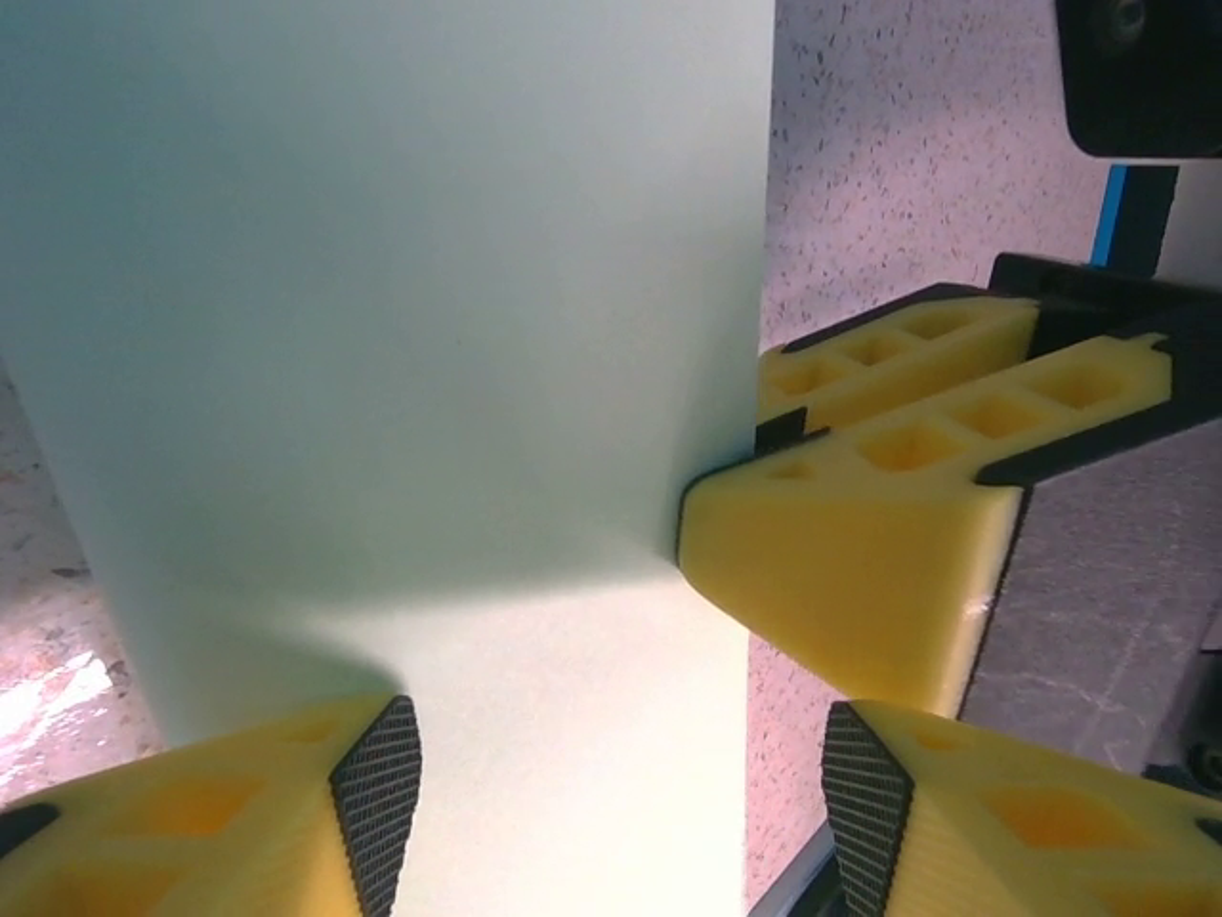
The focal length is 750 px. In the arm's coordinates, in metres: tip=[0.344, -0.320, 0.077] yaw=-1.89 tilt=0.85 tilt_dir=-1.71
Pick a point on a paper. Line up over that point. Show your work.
Paper: pixel (382, 346)
Spot straight below the gripper: (536, 678)
Gap right in the picture ≈ -0.016 m
Gap up in the picture ≈ 0.047 m
Picture right, in the arm's axes = (cos(yaw), sin(yaw)) = (cos(-1.89), sin(-1.89)) = (-0.314, -0.949)
Picture up, in the arm's axes = (-sin(yaw), cos(yaw)) = (0.949, -0.314)
Move = gap right * picture right + gap up * picture up = -0.016 * (-0.314, -0.949) + 0.047 * (0.949, -0.314) = (0.050, 0.000) m
New position = tip + move = (0.344, -0.320) + (0.050, 0.000) = (0.394, -0.320) m
Distance to move = sqrt(0.050^2 + 0.000^2) = 0.050 m
Lined up before the move (within 0.02 m)? 0.050 >= 0.02, so no
